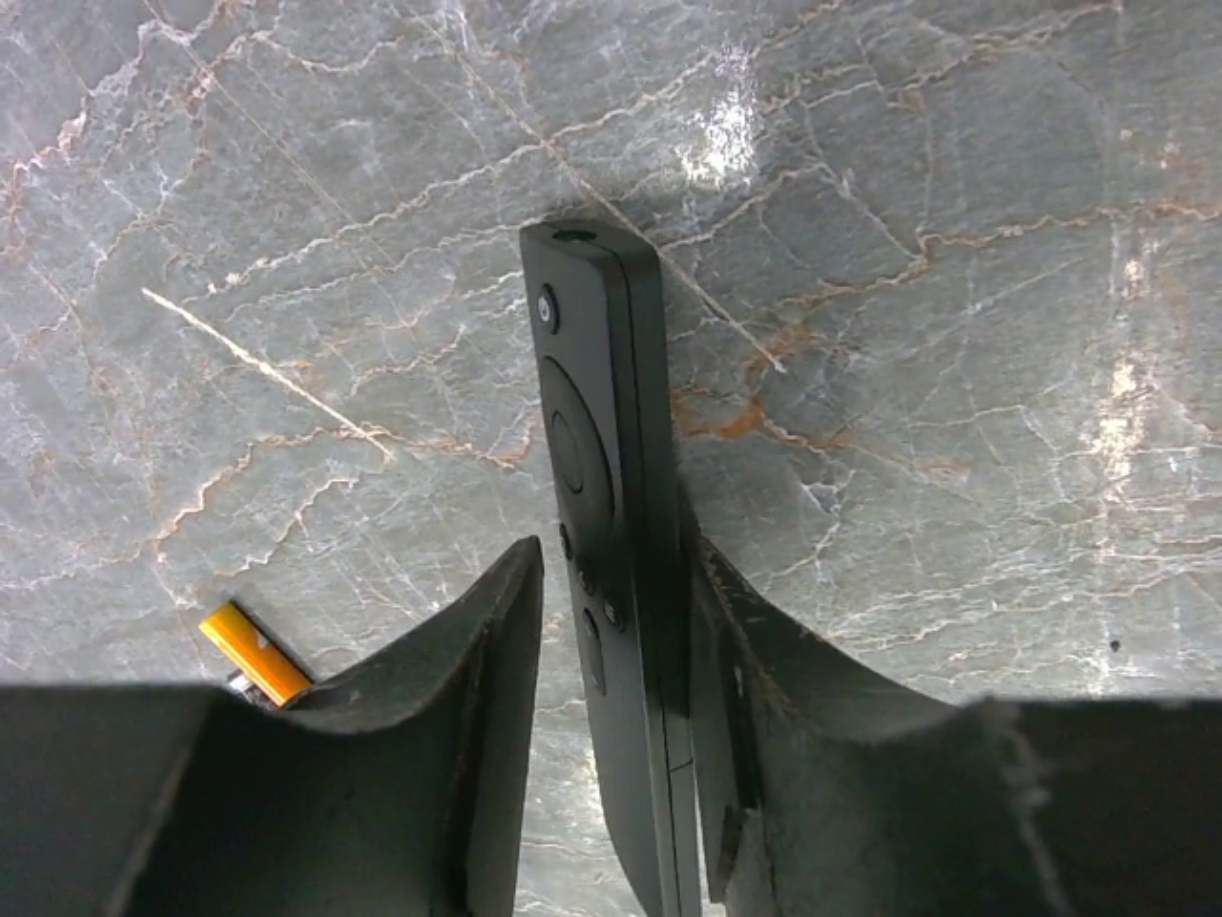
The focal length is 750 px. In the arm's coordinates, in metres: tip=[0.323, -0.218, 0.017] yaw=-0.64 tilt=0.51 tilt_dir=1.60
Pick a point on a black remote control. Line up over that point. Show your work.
Black remote control: at (592, 276)
Spot straight below the gripper: (611, 558)
Offset right in the image ~ 0.005 m (as if seen from straight overhead; perspective puts the point's pixel left of the landing spot)
Offset up in the image ~ 0.061 m
Image right, in the arm's axes = (cos(yaw), sin(yaw)) = (cos(-0.64), sin(-0.64)) = (0.802, -0.597)
Image up, in the arm's axes = (-sin(yaw), cos(yaw)) = (0.597, 0.802)
Move = offset right * image right + offset up * image up = 0.005 * (0.802, -0.597) + 0.061 * (0.597, 0.802) = (0.040, 0.046) m
New position = tip + move = (0.323, -0.218) + (0.040, 0.046) = (0.363, -0.172) m
Length of the move = sqrt(0.040**2 + 0.046**2) = 0.061 m
Already lined up (within 0.02 m)? 0.061 >= 0.02, so no
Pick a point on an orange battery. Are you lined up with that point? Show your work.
Orange battery: at (235, 635)
Spot straight below the gripper: (611, 558)
Offset right in the image ~ -0.115 m
Offset up in the image ~ -0.055 m
Image right, in the arm's axes = (cos(yaw), sin(yaw)) = (cos(-0.64), sin(-0.64)) = (0.802, -0.597)
Image up, in the arm's axes = (-sin(yaw), cos(yaw)) = (0.597, 0.802)
Move = offset right * image right + offset up * image up = -0.115 * (0.802, -0.597) + (-0.055) * (0.597, 0.802) = (-0.125, 0.025) m
New position = tip + move = (0.323, -0.218) + (-0.125, 0.025) = (0.198, -0.193) m
Length of the move = sqrt((-0.125)**2 + 0.025**2) = 0.127 m
Lined up (within 0.02 m)? 0.127 >= 0.02, so no
